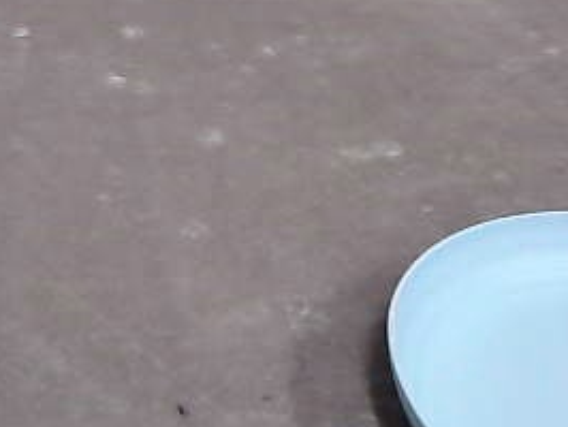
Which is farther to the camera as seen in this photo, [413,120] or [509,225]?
[413,120]

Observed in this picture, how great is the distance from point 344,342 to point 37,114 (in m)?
0.212

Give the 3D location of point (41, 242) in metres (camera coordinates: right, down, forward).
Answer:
(-0.095, 0.011, 0.373)

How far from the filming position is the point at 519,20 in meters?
0.671

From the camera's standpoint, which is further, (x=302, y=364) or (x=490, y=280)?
(x=490, y=280)

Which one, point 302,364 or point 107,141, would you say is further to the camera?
point 107,141

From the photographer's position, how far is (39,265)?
14.09 inches

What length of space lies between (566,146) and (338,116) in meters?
0.115

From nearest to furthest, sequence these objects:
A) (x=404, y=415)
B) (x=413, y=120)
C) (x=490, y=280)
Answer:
(x=404, y=415) → (x=490, y=280) → (x=413, y=120)

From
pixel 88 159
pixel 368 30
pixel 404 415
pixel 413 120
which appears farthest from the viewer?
pixel 368 30

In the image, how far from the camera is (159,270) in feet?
1.199

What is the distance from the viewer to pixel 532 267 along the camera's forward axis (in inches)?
14.68

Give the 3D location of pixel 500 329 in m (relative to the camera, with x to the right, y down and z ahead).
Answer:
(0.076, 0.042, 0.348)

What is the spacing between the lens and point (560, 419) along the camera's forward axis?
312 mm

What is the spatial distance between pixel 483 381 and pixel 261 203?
13.5cm

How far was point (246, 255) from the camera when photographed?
0.384m

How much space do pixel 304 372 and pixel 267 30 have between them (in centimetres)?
32.7

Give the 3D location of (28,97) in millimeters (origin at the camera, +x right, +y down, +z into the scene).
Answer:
(-128, -59, 485)

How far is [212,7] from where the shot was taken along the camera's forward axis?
0.630 m

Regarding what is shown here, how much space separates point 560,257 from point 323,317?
0.096m

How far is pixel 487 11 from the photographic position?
67.8cm

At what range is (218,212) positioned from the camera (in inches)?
16.12

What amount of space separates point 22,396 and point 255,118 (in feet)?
0.772
